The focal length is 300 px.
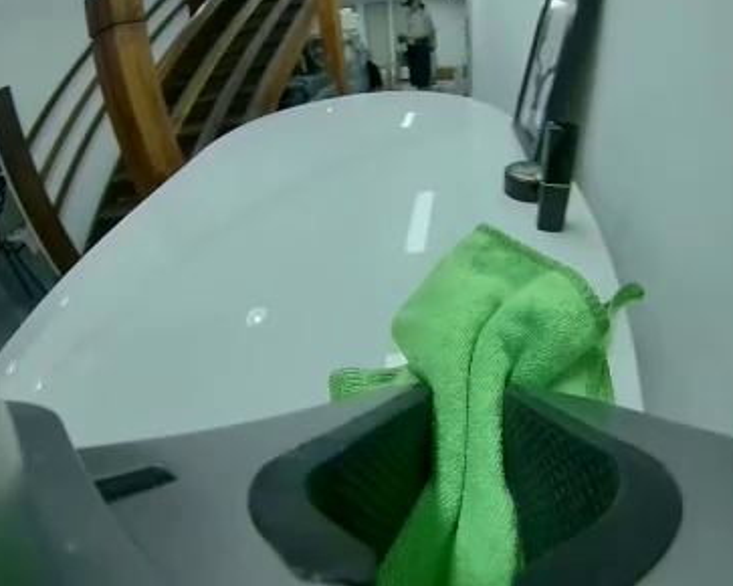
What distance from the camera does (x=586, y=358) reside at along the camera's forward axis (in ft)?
0.333

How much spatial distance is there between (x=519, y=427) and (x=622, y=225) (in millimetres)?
159

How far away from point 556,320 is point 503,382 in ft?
0.105

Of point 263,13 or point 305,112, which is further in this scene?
point 263,13

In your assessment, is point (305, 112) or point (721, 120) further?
point (305, 112)

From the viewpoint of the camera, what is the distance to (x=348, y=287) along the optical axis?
0.610ft

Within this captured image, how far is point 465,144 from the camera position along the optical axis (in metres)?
0.319

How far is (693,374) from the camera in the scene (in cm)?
8.6

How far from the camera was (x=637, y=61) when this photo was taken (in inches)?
3.91

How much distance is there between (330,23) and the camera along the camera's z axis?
200.7 cm

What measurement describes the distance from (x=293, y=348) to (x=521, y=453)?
0.117m

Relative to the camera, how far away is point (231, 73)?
134.2cm

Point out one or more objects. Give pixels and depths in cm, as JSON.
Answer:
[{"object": "cloth", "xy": [483, 397], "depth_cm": 10.4}, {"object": "tabletop", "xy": [291, 255], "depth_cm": 22.5}]

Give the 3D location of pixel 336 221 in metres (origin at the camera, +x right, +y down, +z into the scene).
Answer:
(-0.025, -0.056, 0.245)

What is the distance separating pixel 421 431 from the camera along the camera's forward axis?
4.09 inches

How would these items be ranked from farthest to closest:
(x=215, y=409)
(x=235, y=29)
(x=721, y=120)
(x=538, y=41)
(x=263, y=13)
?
(x=263, y=13) → (x=235, y=29) → (x=538, y=41) → (x=215, y=409) → (x=721, y=120)

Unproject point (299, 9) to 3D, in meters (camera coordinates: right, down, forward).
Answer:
(-0.668, -2.008, 1.767)
